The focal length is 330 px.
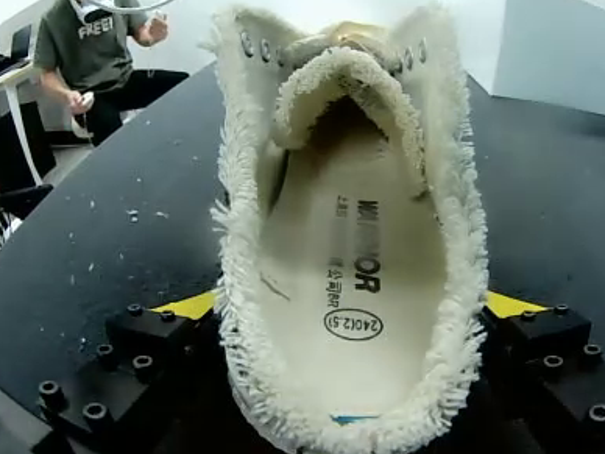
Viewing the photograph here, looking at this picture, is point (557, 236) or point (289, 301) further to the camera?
point (557, 236)

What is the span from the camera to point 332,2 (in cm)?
122.2

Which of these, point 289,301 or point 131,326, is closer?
point 131,326

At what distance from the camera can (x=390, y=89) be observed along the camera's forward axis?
0.338 ft

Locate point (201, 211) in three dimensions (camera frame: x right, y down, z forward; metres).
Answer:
(-0.055, -0.007, 0.174)

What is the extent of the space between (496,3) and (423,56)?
284 millimetres

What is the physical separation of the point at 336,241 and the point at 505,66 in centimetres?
32.1

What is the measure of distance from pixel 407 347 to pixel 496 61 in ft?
1.130

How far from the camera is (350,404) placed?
72mm

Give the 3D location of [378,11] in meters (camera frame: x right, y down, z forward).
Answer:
(0.316, -0.960, 1.216)

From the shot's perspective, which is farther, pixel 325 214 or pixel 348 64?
pixel 325 214

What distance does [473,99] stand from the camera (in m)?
0.296

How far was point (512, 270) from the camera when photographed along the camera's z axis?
0.129 m

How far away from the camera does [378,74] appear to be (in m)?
0.101

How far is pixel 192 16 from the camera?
4.443 feet

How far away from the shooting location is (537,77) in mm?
279

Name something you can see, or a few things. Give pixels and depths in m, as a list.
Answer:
- tongue (342, 81): 0.109 m
- cream insole (348, 273): 0.110 m

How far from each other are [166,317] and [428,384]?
6.7 centimetres
